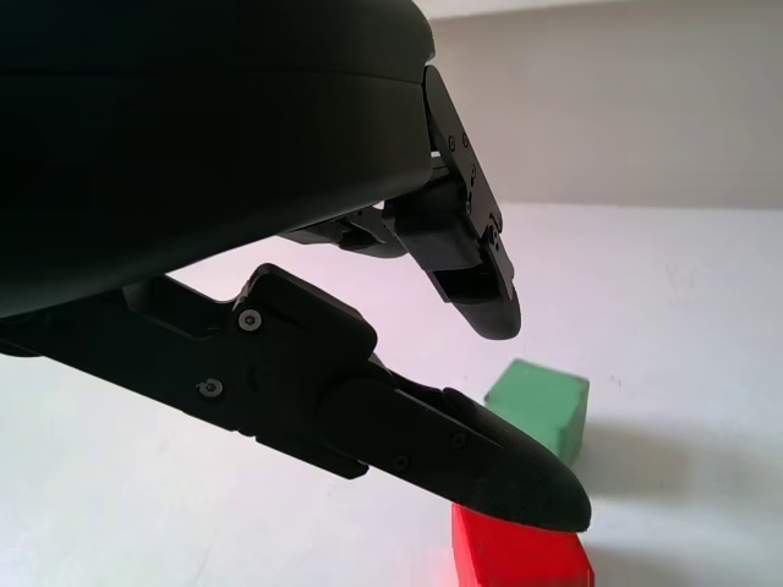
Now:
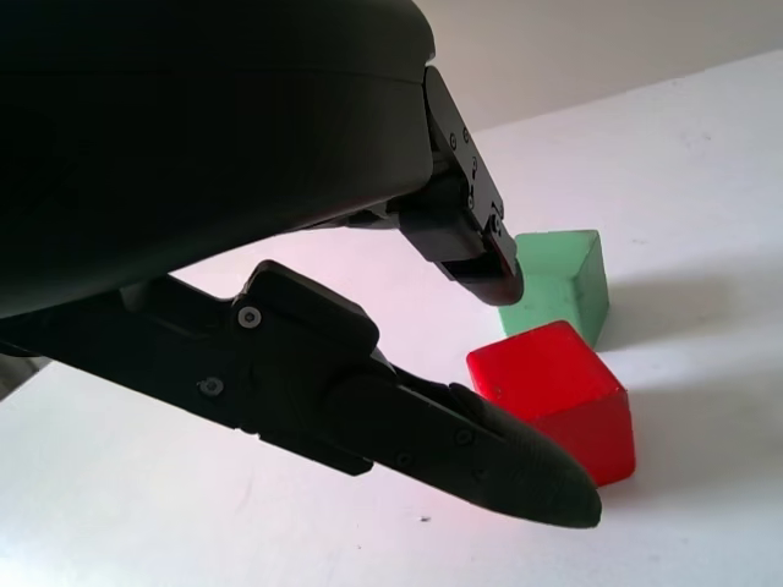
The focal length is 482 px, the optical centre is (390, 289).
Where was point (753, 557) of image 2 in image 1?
out of view
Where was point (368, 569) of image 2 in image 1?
out of view
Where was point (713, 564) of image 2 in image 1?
out of view
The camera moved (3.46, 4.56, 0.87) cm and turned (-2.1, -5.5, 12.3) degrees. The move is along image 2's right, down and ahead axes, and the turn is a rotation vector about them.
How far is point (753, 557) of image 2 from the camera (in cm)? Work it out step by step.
In image 1: out of view, so can't triangulate
Depth by eye ≈ 15.1 cm
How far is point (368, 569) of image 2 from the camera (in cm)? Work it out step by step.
In image 1: out of view, so can't triangulate
Depth by eye ≈ 19.2 cm
